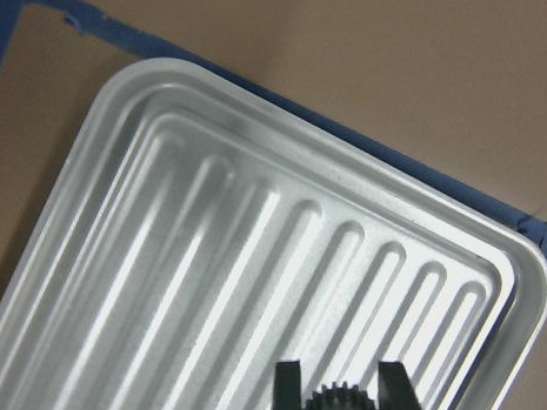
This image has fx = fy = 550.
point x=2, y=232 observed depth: 21.3 cm
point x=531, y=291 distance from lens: 23.2 cm
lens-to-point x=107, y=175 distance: 21.1 cm
